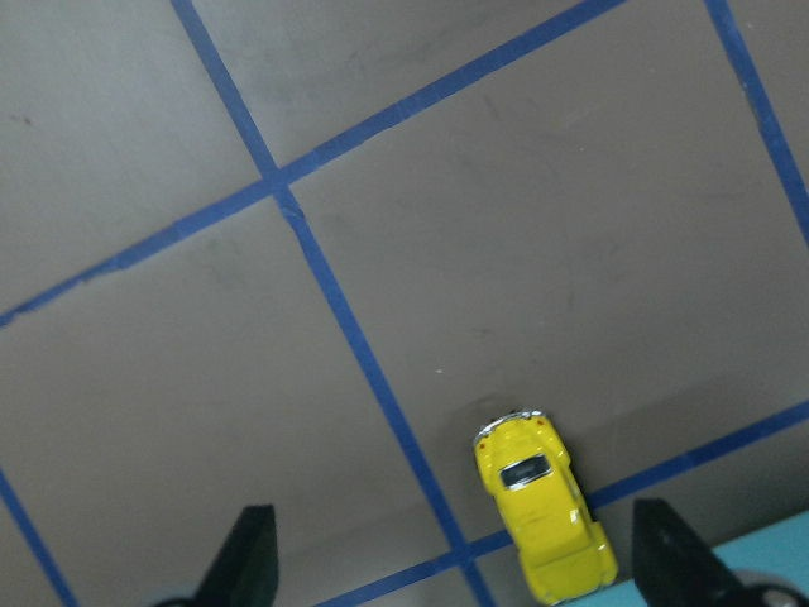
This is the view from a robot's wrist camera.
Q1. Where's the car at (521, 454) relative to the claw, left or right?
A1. The car at (521, 454)? right.

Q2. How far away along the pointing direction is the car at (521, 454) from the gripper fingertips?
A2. Roughly 14 centimeters ahead of the tips.

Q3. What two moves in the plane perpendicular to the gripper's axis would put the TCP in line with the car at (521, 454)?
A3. Go 5 centimeters right and 3 centimeters down.

